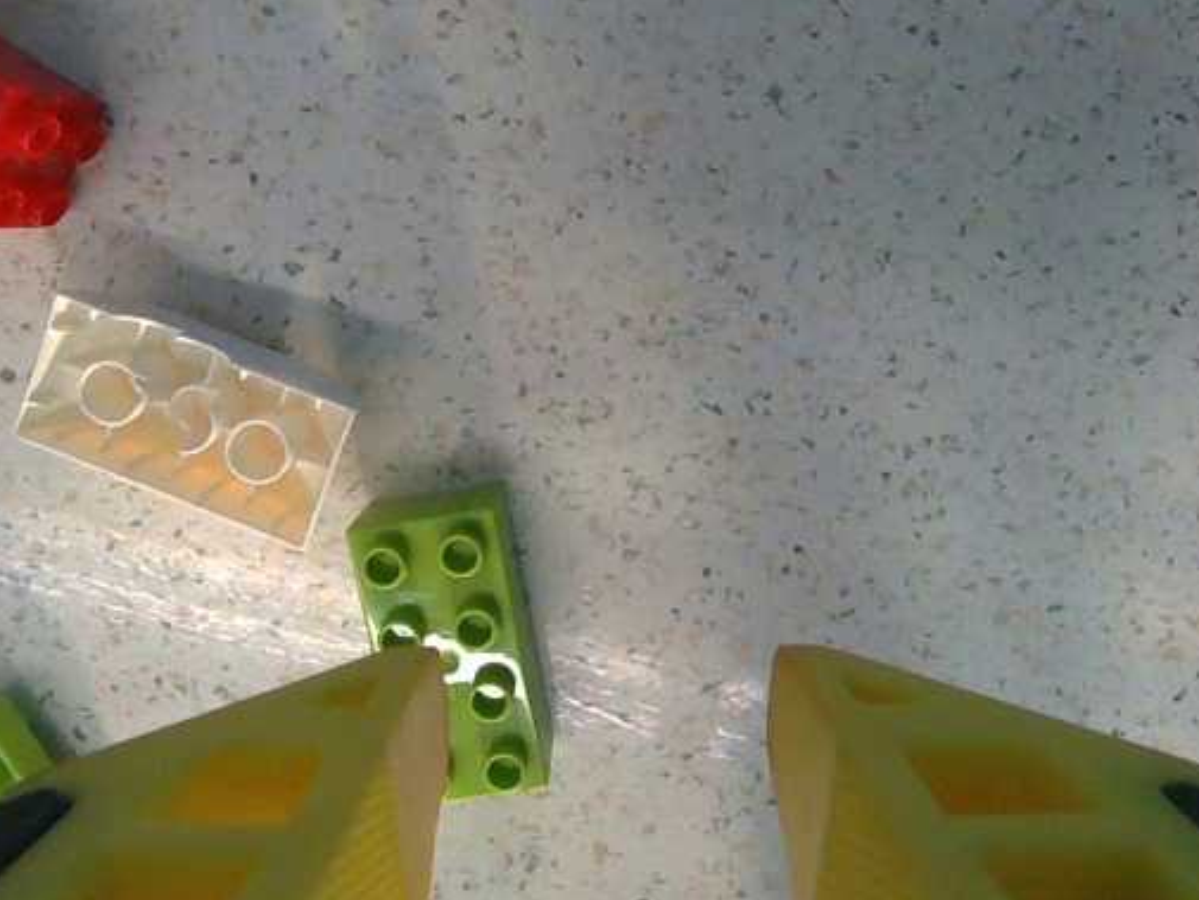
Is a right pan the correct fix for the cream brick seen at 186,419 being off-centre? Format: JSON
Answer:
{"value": "no"}
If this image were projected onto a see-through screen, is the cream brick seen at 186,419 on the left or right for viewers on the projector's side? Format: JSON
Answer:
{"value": "left"}
